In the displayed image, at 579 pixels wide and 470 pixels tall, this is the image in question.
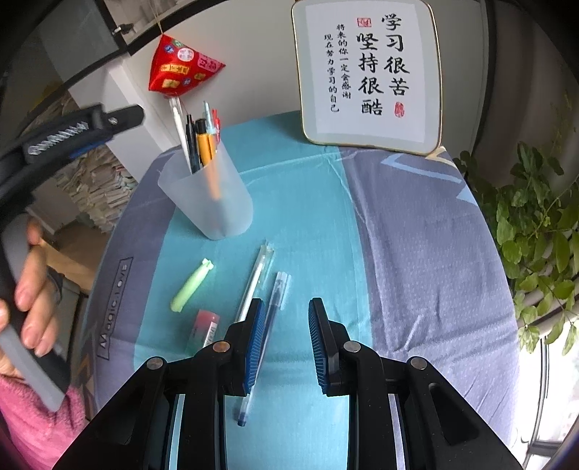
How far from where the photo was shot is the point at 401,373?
0.066 m

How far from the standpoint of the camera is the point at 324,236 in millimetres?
214

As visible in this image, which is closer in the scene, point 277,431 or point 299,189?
point 277,431

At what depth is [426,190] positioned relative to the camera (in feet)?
0.689

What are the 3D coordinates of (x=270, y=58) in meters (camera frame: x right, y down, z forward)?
(-0.044, -0.482, 0.418)

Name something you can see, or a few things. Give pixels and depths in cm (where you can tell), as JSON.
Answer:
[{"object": "clear pen", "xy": [255, 278]}, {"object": "blue gel pen", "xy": [275, 300], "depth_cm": 19.3}, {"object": "bench", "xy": [416, 235], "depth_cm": 18.7}]

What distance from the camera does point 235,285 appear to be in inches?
8.31

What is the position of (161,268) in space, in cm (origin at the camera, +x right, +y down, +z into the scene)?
(-16.0, 2.7, 25.1)

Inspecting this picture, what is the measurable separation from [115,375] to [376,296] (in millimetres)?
314

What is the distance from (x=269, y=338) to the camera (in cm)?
17.5

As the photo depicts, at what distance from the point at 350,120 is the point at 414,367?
28.6 cm

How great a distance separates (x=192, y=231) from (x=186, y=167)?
0.088 metres

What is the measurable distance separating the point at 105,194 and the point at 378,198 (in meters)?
1.387

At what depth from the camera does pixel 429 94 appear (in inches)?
7.23

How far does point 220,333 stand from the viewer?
188 mm

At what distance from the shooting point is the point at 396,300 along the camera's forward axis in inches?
6.46

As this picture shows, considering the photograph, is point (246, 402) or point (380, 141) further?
point (380, 141)

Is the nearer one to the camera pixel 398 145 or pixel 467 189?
pixel 467 189
